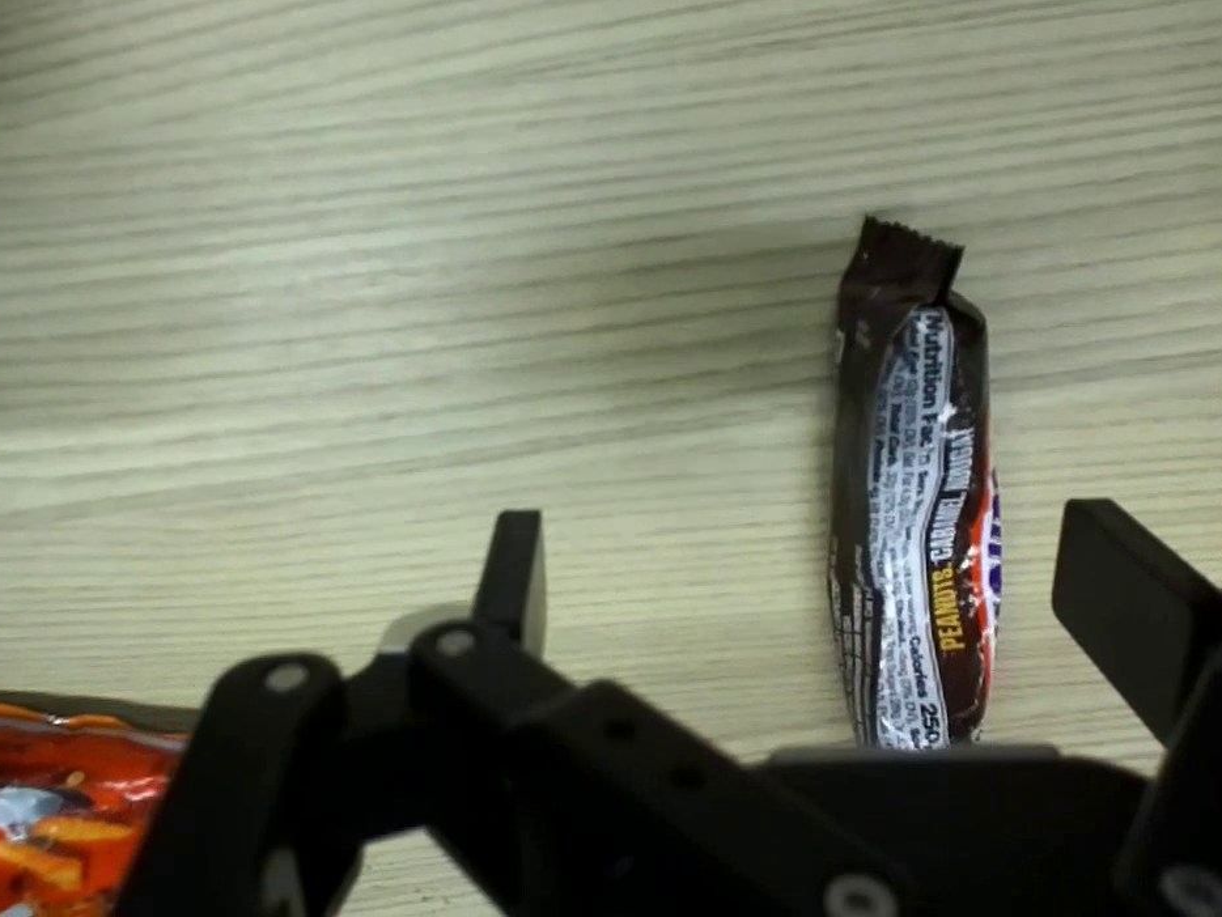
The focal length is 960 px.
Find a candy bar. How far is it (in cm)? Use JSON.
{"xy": [915, 499], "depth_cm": 20.4}
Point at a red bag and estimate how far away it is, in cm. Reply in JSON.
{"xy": [0, 814], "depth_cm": 22.1}
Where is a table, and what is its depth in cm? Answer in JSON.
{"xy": [300, 304], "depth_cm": 21.4}
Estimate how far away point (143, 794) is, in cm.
22.7
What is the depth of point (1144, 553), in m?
0.138
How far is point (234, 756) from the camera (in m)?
0.096
